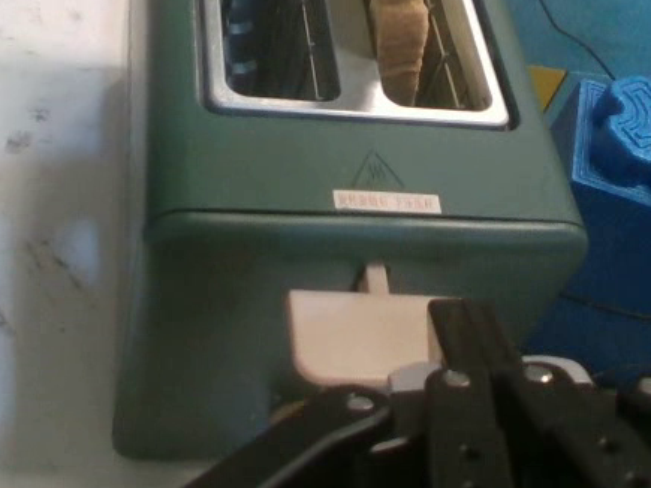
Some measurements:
Can you tell how far the toaster at (x=349, y=217) is from the camera?
A: 9.6 inches
B: 17.2 inches
C: 31.0 inches
D: 5.3 inches
Answer: A
The lever at (x=356, y=337) is less than 20 inches from camera, true?
A: No
B: Yes
Answer: B
At what distance from the camera does the point at (x=581, y=98) appear?
A: 69.1 inches
B: 127.8 inches
C: 37.3 inches
Answer: C
